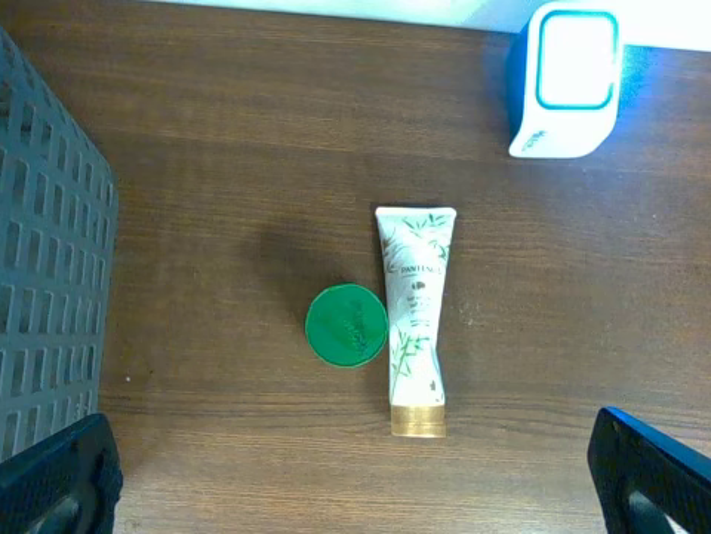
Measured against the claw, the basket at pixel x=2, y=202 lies left.
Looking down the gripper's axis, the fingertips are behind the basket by 6.7 inches.
